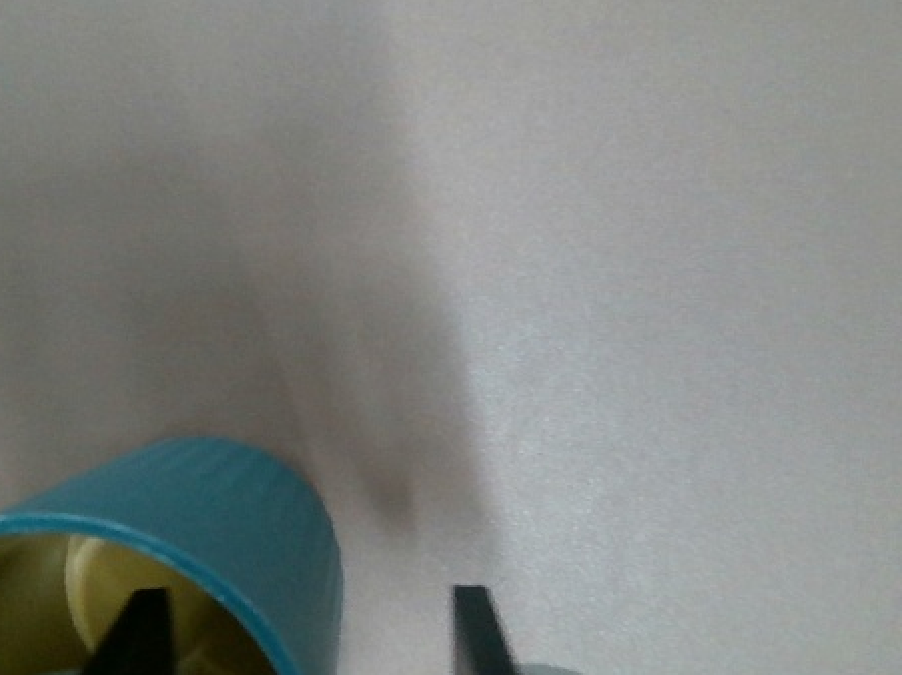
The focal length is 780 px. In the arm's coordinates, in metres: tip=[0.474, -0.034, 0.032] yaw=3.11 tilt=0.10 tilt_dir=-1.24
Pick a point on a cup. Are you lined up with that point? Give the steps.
Cup: at (243, 517)
Spot straight below the gripper: (310, 625)
Error right in the picture ≈ -0.011 m
Error up in the picture ≈ 0.028 m
Picture right, in the arm's axes = (cos(yaw), sin(yaw)) = (cos(3.11), sin(3.11)) = (-1.000, 0.032)
Picture up, in the arm's axes = (-sin(yaw), cos(yaw)) = (-0.032, -1.000)
Move = error right · picture right + error up · picture up = -0.011 · (-1.000, 0.032) + 0.028 · (-0.032, -1.000) = (0.010, -0.028) m
Target = tip + move = (0.474, -0.034) + (0.010, -0.028) = (0.484, -0.062) m
Length of the move = √(0.010² + (-0.028)²) = 0.030 m
Lined up (within 0.02 m)? 0.030 ≥ 0.02, so no
